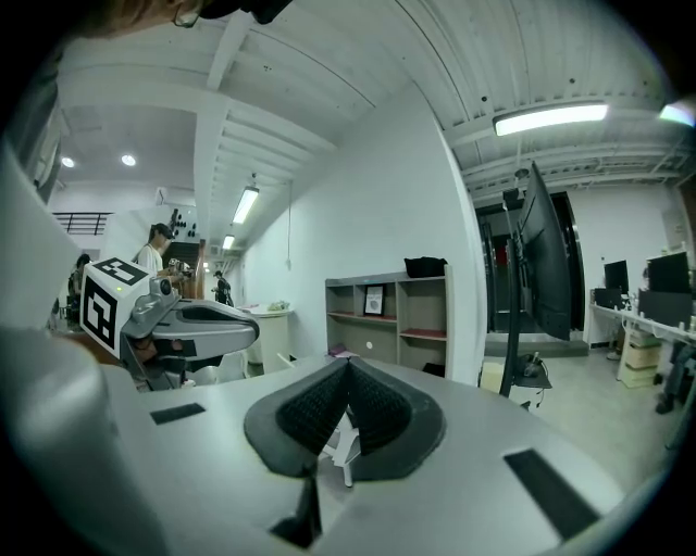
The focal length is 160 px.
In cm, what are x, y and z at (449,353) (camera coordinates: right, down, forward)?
(45.1, 34.4, 63.7)

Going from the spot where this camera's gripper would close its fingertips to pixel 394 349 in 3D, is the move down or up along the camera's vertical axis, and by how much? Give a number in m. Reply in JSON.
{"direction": "down", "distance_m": 0.402}

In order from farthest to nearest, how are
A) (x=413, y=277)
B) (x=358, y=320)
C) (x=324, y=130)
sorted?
(x=324, y=130) → (x=358, y=320) → (x=413, y=277)

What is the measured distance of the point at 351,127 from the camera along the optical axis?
130.7 cm

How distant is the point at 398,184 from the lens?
96.7cm

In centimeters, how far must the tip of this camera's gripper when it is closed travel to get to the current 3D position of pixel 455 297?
82.3

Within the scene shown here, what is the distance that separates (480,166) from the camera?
62.69 inches

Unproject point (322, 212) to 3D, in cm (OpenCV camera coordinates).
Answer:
(-27.0, -65.0, 156.2)

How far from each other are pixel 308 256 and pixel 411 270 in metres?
1.19

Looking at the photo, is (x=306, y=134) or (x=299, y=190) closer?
(x=306, y=134)

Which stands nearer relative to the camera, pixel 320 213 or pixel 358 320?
pixel 358 320

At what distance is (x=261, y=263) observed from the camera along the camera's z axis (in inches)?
117.24

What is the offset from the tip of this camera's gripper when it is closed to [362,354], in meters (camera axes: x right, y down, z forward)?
(0.105, 0.526, 1.055)

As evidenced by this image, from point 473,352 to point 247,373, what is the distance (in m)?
2.06

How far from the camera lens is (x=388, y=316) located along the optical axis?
3.224 ft

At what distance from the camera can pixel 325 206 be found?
1525 mm

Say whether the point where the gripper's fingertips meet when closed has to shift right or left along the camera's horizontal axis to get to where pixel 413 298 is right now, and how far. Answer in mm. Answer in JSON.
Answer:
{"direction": "right", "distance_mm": 372}

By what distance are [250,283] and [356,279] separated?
134.41 inches

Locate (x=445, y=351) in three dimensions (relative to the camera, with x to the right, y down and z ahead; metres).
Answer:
(0.501, 0.388, 0.748)

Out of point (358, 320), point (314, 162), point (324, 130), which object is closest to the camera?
point (358, 320)

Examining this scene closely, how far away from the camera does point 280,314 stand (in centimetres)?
151.0

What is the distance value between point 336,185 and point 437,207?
1.00m

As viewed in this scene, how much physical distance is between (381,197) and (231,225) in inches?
151.29

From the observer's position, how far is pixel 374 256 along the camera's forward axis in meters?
1.10

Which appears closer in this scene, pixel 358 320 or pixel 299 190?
pixel 358 320

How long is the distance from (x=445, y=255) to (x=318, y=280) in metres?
1.14

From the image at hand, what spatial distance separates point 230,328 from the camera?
137 millimetres
